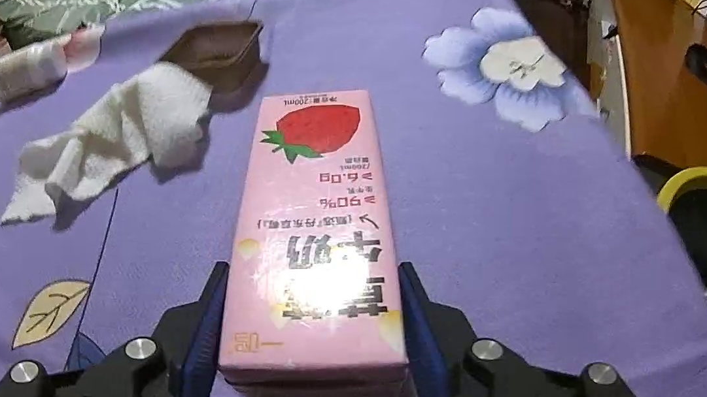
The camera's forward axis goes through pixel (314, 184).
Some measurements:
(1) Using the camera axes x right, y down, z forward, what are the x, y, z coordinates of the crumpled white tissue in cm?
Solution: (-12.1, -2.2, 23.3)
